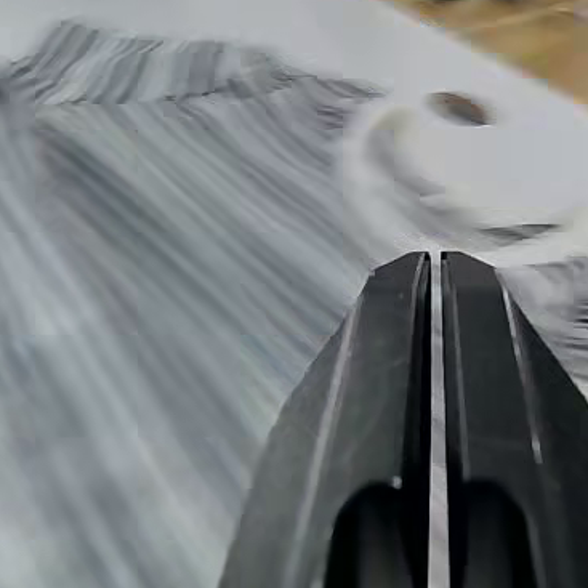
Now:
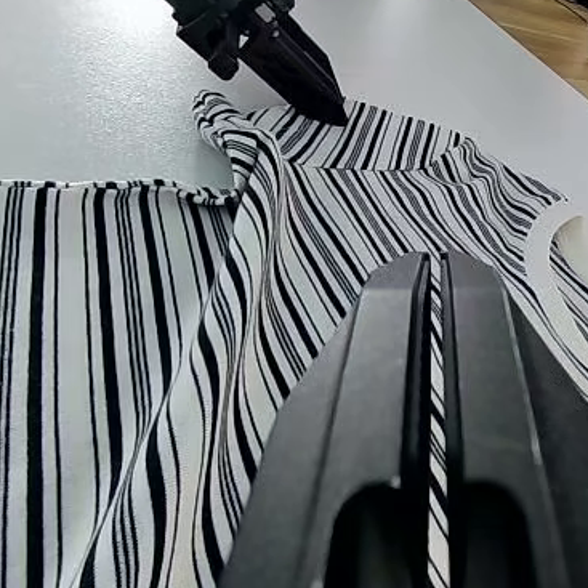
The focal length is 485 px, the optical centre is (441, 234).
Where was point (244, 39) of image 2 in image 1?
out of view
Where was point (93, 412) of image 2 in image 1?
out of view
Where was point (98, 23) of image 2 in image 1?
out of view
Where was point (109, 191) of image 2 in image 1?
out of view
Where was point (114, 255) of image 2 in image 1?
out of view
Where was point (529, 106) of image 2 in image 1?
[297, 22]
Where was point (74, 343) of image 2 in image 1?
out of view
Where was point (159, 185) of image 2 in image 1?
out of view
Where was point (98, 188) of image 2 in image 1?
out of view
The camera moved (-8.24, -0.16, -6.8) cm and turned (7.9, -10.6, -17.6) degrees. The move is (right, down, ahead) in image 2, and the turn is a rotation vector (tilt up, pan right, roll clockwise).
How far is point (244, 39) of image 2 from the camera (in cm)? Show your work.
In image 1: out of view, so can't triangulate
Depth ≈ 27.1 cm
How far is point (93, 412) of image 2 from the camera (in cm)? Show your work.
In image 1: out of view, so can't triangulate
Depth ≈ 15.7 cm
